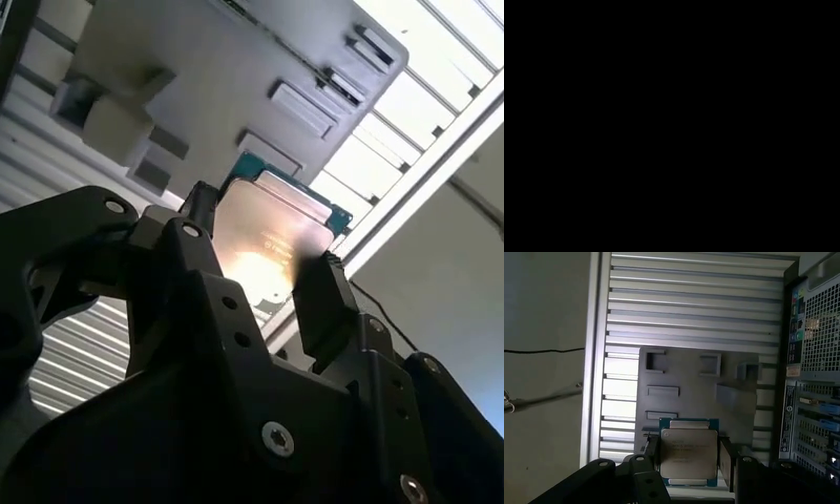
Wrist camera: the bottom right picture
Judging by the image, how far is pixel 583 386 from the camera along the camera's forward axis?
15.20 inches

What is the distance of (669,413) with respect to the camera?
0.375 metres

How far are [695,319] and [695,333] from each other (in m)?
0.024

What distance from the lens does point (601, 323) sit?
381 millimetres

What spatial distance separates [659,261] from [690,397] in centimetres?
25.6

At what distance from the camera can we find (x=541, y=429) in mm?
1226

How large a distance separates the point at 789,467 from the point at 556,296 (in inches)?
56.08

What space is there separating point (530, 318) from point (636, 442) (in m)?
1.219

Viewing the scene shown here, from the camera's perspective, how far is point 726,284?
0.378 m

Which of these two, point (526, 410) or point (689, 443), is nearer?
point (689, 443)

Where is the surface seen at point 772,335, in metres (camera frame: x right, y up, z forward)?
(0.185, 0.084, 0.381)

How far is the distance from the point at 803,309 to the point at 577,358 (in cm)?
116.7

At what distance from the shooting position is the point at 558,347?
1.210m

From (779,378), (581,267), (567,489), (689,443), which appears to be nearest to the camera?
(567,489)

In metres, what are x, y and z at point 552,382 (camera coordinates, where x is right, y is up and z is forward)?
(-0.705, -0.014, 1.216)

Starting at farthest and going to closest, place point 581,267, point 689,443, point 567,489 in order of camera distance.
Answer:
point 581,267, point 689,443, point 567,489

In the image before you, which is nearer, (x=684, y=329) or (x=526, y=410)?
(x=684, y=329)

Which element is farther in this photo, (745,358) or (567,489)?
(745,358)

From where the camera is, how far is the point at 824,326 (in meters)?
0.278

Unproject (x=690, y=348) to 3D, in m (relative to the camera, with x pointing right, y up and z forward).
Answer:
(0.033, 0.059, 0.379)

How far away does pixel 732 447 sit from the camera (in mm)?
140

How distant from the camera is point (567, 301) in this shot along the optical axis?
3.941 ft

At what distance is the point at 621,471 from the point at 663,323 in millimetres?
314
